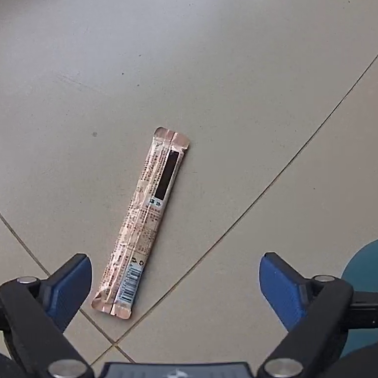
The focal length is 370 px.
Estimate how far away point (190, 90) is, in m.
0.297
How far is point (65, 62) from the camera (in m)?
0.285
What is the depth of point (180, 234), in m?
0.256
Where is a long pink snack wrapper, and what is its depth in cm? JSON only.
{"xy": [144, 221], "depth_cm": 25.4}
